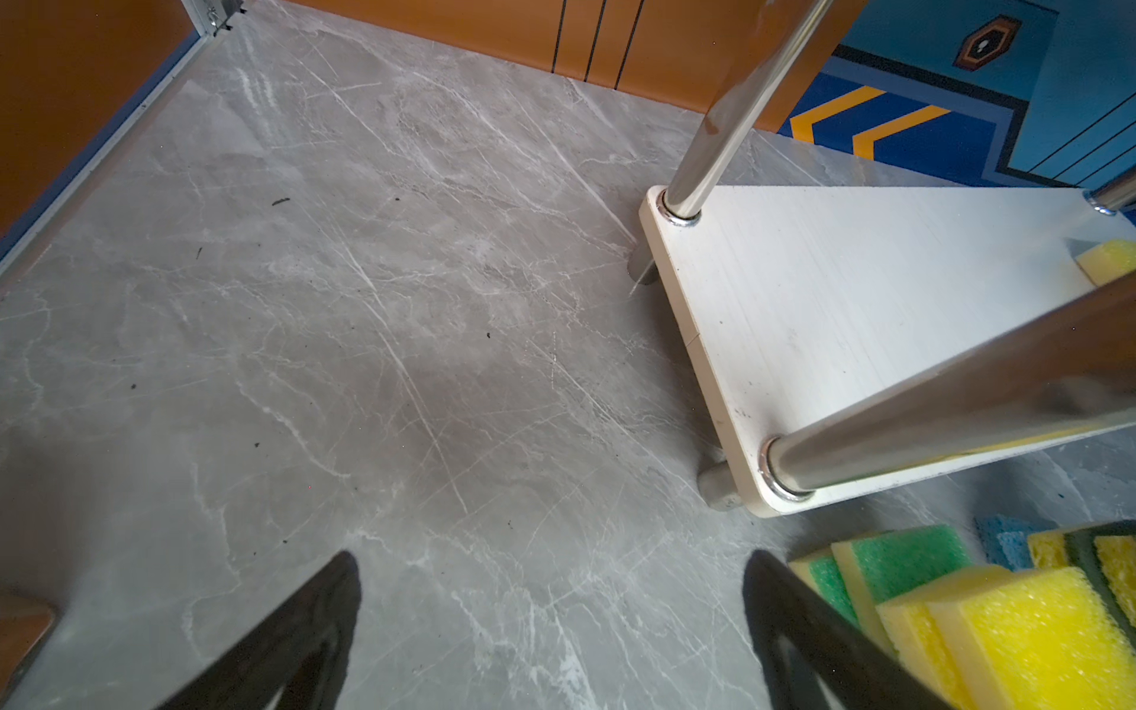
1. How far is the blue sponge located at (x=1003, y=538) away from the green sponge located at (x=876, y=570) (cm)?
13.1
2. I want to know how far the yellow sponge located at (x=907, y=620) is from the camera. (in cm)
18.3
